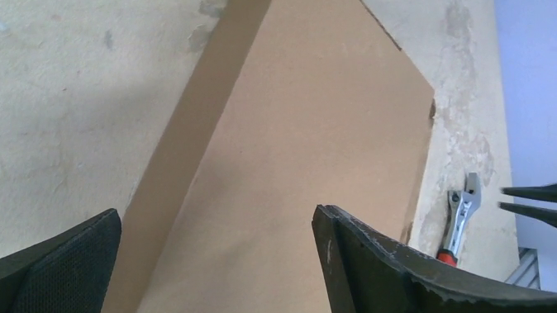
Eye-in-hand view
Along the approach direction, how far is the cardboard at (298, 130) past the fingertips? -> 65 millimeters.
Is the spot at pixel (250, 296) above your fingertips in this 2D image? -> No.
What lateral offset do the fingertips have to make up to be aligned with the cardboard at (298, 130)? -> Right 41 millimeters.
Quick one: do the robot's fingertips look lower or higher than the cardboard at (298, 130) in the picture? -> Lower.
